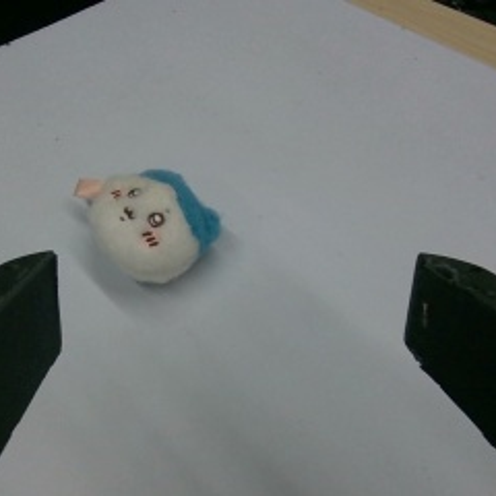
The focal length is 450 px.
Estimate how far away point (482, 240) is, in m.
0.24
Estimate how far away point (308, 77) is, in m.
0.32
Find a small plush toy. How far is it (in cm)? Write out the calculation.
Pixel: (156, 226)
Endpoints: (105, 251), (183, 178)
Apparent size = √((183 - 105)² + (251 - 178)²) = 107 px
Physical size ≈ 5.4 cm
Depth = focal length × physical size / apparent size = 450 × 5.4 / 107 = 22.7 cm
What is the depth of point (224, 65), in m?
0.33
